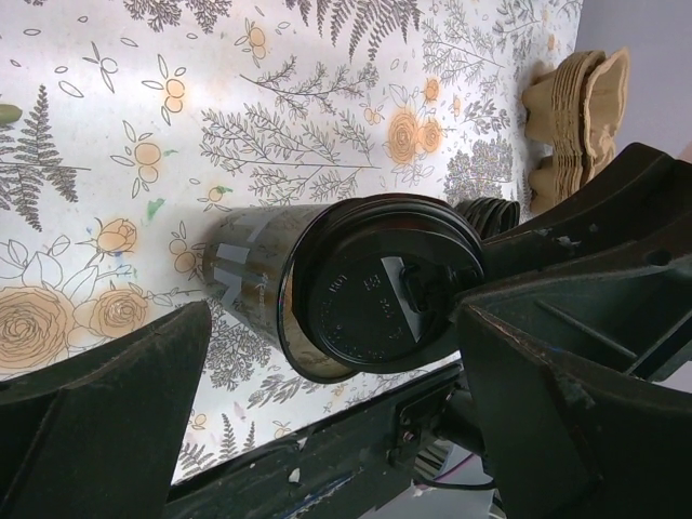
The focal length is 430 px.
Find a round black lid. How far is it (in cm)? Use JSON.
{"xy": [385, 269], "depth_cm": 17.2}
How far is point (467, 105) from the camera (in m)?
0.417
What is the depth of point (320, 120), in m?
0.287
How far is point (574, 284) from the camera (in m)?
0.169
